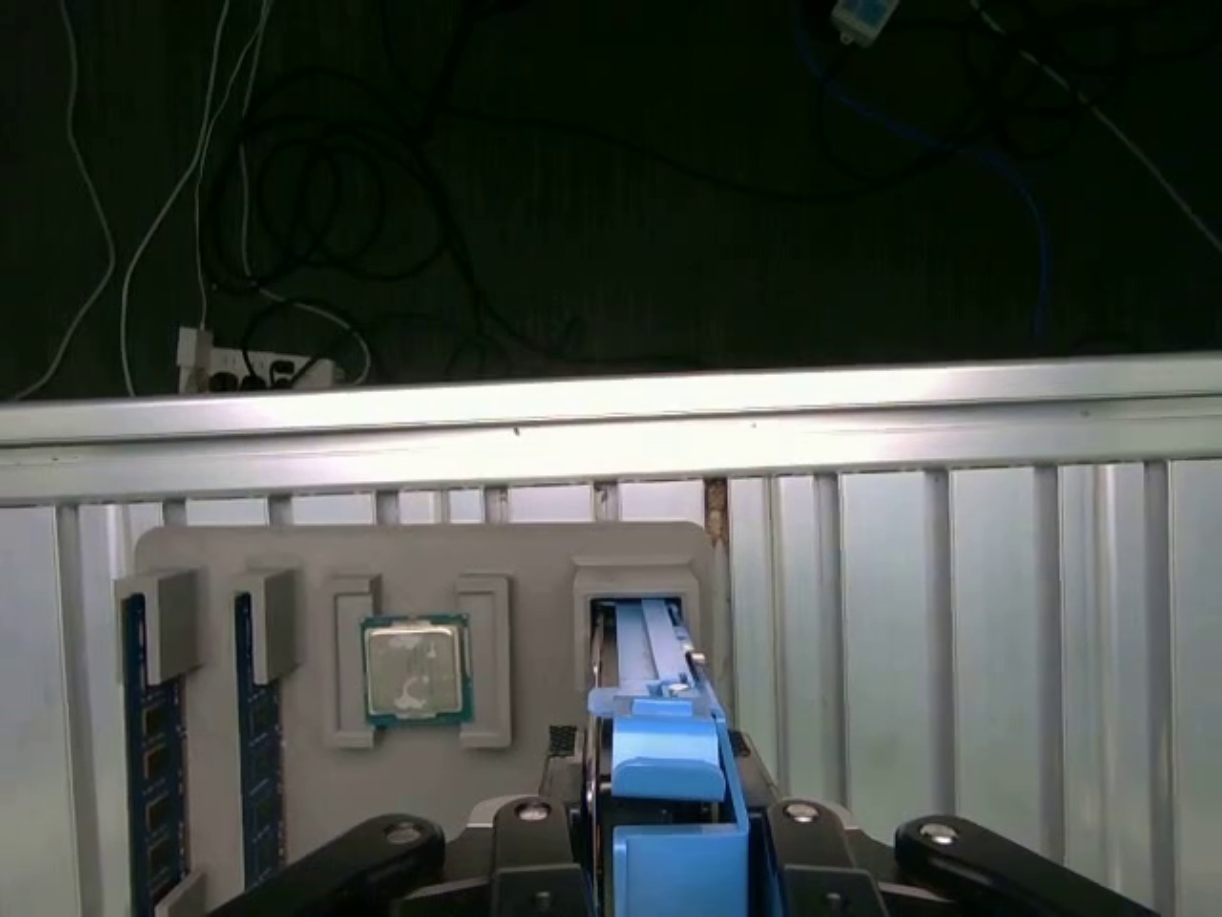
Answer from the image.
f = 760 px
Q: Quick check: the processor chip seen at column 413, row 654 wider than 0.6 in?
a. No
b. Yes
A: b
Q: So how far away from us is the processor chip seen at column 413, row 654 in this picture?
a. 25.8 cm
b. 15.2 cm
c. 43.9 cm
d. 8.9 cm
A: a
